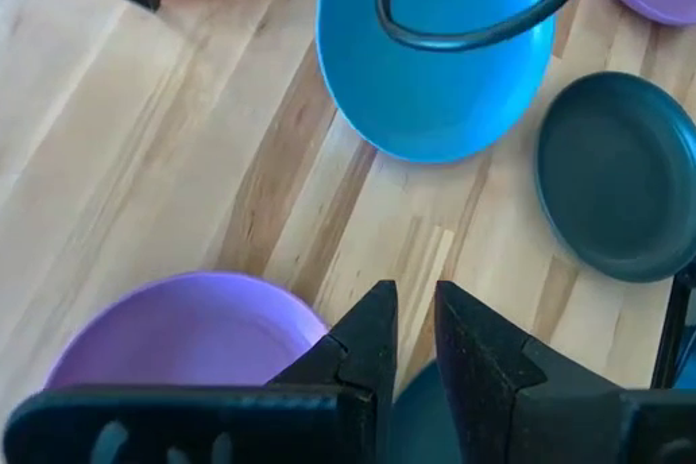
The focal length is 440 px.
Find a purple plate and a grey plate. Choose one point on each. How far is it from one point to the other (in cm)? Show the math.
Purple plate: pixel (208, 328), depth ≈ 31.1 cm
Grey plate: pixel (625, 173), depth ≈ 42.4 cm
Offset in the image plane ≈ 38.3 cm
Depth offset = 42.4 − 31.1 = 11.3 cm
Straight-line distance = √(offset in the image plane² + depth offset²) = √(38.3² + 11.3²) = 39.9 cm
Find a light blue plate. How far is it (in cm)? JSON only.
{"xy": [429, 104], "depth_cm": 37.6}
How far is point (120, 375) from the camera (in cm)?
28.9
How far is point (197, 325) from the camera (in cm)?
30.9
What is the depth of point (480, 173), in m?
0.390
